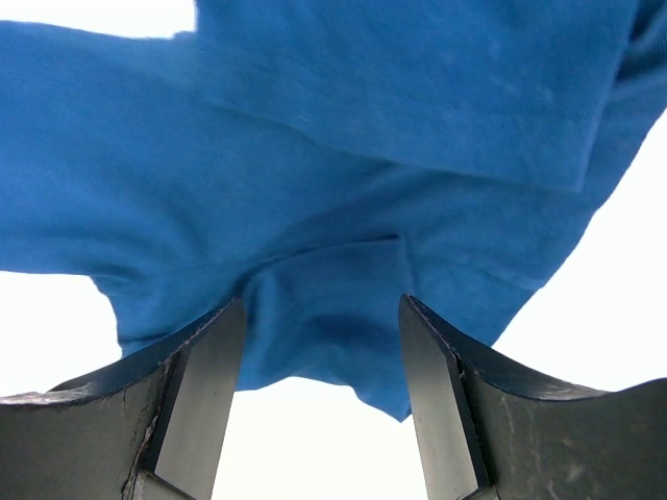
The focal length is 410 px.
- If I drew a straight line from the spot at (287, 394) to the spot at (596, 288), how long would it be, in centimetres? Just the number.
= 16.4
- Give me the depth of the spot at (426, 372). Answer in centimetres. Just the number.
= 10.6
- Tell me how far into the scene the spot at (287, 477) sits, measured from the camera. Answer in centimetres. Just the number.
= 25.0
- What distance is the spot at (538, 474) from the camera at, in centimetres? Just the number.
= 5.5
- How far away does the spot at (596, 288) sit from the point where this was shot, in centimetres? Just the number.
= 18.9
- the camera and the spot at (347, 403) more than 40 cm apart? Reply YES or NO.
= NO
